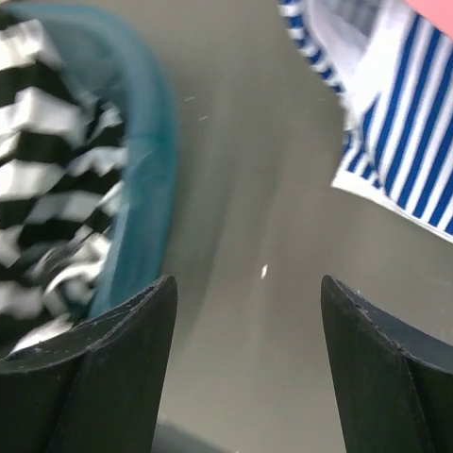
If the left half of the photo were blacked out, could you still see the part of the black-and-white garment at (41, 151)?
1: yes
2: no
2
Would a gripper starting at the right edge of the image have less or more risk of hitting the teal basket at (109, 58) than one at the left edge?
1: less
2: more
1
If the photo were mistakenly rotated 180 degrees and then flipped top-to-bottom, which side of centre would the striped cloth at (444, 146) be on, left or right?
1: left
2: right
1
